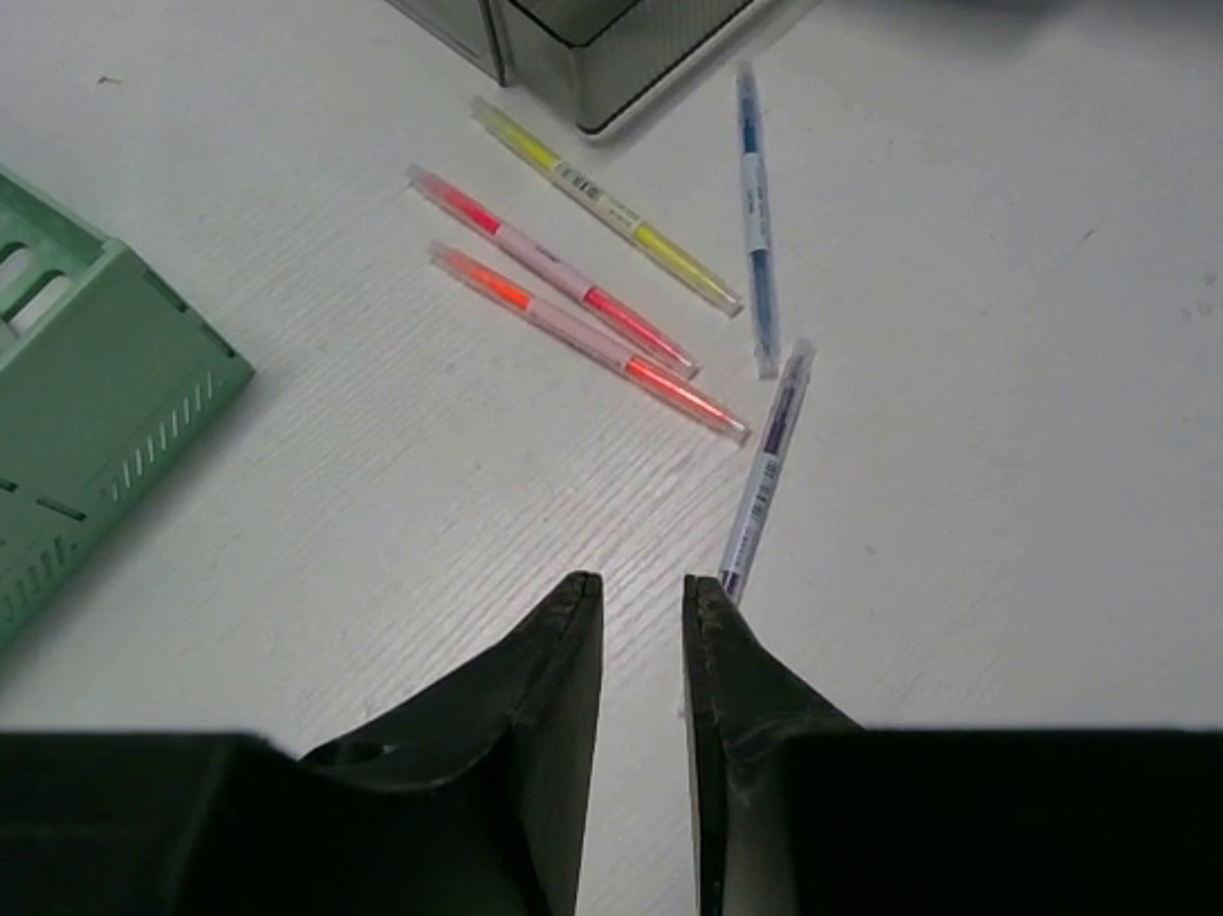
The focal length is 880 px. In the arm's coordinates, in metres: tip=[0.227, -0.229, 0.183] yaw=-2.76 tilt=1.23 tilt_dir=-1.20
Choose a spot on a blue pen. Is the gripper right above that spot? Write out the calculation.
Blue pen: pixel (757, 182)
Going straight down, the gripper lands at: (649, 708)
Error right in the image ≈ 0.043 m
Error up in the image ≈ 0.218 m
Image right, in the arm's axes = (cos(yaw), sin(yaw)) = (cos(-2.76), sin(-2.76)) = (-0.928, -0.372)
Image up, in the arm's axes = (-sin(yaw), cos(yaw)) = (0.372, -0.928)
Move = error right * image right + error up * image up = 0.043 * (-0.928, -0.372) + 0.218 * (0.372, -0.928) = (0.041, -0.218) m
Target = tip + move = (0.227, -0.229) + (0.041, -0.218) = (0.268, -0.447) m
Distance to move = sqrt(0.041^2 + (-0.218)^2) = 0.222 m
Lined up (within 0.02 m)? 0.222 >= 0.02, so no
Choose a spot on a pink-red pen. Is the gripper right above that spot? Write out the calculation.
Pink-red pen: pixel (436, 189)
Going straight down, the gripper lands at: (649, 708)
Error right in the image ≈ -0.093 m
Error up in the image ≈ 0.214 m
Image right, in the arm's axes = (cos(yaw), sin(yaw)) = (cos(-2.76), sin(-2.76)) = (-0.928, -0.372)
Image up, in the arm's axes = (-sin(yaw), cos(yaw)) = (0.372, -0.928)
Move = error right * image right + error up * image up = -0.093 * (-0.928, -0.372) + 0.214 * (0.372, -0.928) = (0.166, -0.164) m
Target = tip + move = (0.227, -0.229) + (0.166, -0.164) = (0.393, -0.393) m
Distance to move = sqrt(0.166^2 + (-0.164)^2) = 0.233 m
Lined up (within 0.02 m)? 0.233 >= 0.02, so no
